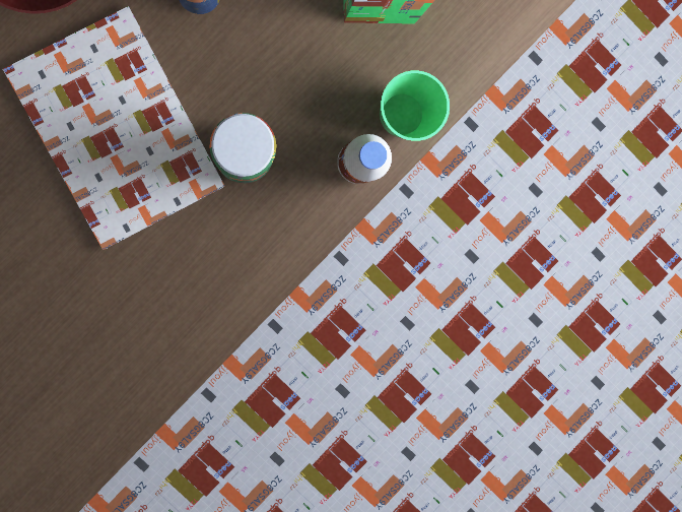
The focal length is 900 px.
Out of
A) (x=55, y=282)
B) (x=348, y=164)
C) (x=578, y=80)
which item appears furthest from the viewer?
(x=578, y=80)

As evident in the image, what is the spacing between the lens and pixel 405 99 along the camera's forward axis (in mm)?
1127

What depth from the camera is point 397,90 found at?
3.623ft

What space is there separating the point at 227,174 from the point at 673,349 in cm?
132.3

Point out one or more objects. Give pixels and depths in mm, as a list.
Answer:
- bottle [364,158]: 985 mm
- jar [243,147]: 972 mm
- cup [414,106]: 1129 mm
- book [114,127]: 1086 mm

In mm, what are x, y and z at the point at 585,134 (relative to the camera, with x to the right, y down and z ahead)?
(523, -260, 1915)

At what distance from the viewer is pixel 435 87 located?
41.51 inches

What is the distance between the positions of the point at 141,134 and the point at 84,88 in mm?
86

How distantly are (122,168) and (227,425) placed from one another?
90.3 centimetres

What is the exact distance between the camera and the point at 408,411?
1.904 metres

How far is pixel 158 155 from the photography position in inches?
43.03

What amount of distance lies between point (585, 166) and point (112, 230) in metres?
1.163

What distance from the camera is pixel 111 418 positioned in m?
1.113

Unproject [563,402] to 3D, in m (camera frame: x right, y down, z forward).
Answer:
(0.483, 0.318, 1.938)

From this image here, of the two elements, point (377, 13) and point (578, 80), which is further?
point (578, 80)

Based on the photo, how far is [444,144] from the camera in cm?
188.6

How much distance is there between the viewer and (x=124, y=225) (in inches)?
43.02
